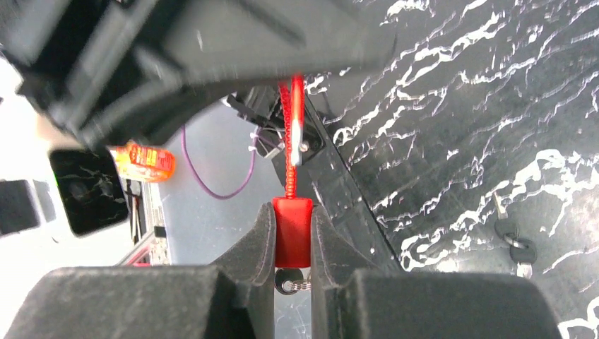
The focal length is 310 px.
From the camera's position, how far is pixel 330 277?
2.63 inches

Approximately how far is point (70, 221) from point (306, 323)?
41.3 cm

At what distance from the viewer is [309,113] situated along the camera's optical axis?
0.559 m

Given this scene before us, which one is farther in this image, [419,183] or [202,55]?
[419,183]

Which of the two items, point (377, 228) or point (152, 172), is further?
point (152, 172)

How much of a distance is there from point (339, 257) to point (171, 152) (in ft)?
2.779

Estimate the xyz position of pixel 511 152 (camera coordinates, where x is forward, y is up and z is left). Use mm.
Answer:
(353, 23, -246)

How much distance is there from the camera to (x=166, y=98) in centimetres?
11.2

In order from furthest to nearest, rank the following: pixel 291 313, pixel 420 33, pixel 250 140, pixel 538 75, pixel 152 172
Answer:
pixel 152 172 > pixel 250 140 > pixel 291 313 > pixel 420 33 > pixel 538 75

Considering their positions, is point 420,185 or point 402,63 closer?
point 420,185

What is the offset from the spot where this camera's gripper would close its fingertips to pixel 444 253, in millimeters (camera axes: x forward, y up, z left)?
(224, -81, -185)

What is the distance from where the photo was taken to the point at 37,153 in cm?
13.0

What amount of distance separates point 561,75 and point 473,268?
0.783 feet

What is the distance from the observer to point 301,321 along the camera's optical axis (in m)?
0.475

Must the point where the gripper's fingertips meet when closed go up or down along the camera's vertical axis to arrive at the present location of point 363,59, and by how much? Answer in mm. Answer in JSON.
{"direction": "up", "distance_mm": 61}

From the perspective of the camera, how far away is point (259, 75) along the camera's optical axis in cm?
11.6

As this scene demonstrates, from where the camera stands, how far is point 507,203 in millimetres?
344

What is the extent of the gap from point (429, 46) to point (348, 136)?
0.175 meters

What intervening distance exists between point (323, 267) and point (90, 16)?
11.6cm

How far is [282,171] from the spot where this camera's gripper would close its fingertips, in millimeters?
421

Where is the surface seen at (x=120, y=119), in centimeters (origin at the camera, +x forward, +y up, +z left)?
(10.8, 1.9, 6.4)

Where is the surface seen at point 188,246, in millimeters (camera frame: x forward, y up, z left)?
(704, -169, 256)

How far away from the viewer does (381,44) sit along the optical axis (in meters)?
0.115

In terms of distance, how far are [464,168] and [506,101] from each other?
0.093 metres

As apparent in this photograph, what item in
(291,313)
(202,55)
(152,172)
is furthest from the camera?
(152,172)

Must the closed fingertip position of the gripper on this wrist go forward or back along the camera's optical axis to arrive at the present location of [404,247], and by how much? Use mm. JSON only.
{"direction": "forward", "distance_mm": 255}

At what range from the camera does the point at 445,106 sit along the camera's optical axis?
41.1cm
